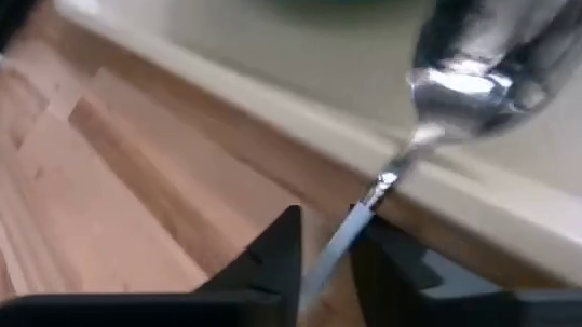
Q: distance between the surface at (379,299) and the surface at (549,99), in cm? 6.5
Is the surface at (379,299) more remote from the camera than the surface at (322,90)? No
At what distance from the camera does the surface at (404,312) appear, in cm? 6.5
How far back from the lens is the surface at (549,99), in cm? 8.5
